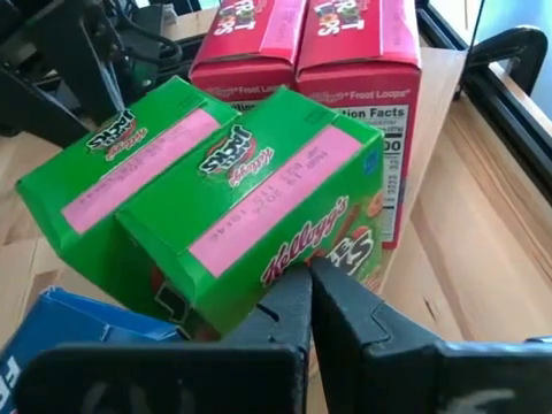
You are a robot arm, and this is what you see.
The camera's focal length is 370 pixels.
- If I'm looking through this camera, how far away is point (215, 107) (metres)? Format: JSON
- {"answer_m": 0.122}
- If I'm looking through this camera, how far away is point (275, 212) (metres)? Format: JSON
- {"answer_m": 0.092}
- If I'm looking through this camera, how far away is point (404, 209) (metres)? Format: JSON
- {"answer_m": 0.233}
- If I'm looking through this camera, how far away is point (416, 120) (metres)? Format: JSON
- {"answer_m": 0.276}
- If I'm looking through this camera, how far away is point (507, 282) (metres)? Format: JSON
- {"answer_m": 0.240}
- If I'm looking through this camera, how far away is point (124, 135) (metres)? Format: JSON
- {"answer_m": 0.123}
